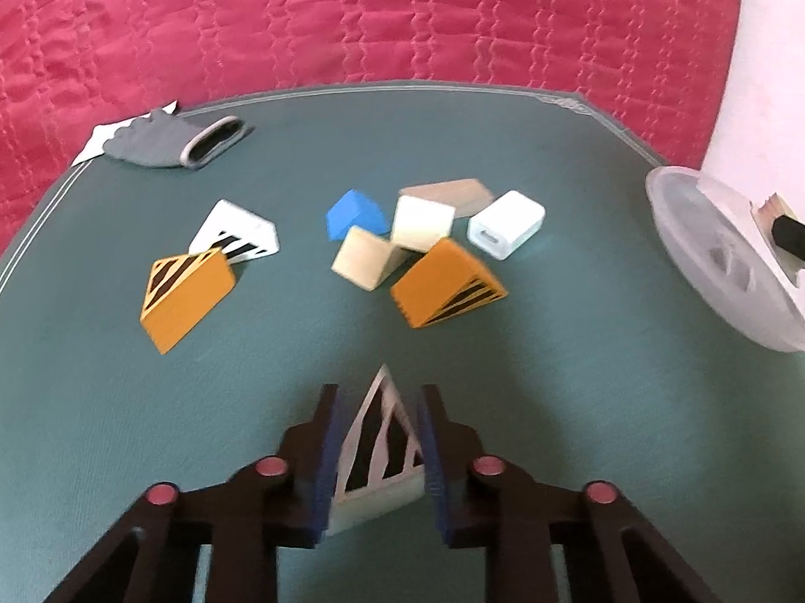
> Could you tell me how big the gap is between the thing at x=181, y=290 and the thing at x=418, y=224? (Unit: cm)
8.9
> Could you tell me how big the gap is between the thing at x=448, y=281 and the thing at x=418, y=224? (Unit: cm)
1.0
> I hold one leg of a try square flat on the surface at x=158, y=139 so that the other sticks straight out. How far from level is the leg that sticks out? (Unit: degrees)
84
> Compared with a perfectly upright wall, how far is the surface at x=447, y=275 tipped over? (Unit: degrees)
45
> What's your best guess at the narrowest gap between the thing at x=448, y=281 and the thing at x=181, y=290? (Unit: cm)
8.6
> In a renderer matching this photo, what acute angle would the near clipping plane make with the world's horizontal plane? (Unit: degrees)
41
